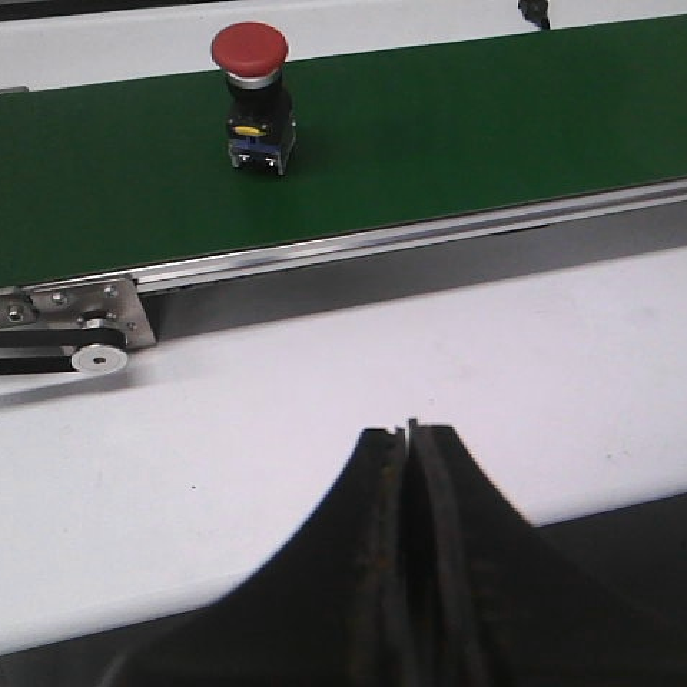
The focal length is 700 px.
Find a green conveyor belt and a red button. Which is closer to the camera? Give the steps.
Green conveyor belt: at (85, 179), depth ≈ 39.3 cm
Red button: at (251, 49), depth ≈ 34.3 cm
Compare the depths: 34.3 < 39.3
Closer: red button
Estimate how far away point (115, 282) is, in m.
0.36
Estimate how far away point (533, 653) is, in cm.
5.8
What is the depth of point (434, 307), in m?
0.44
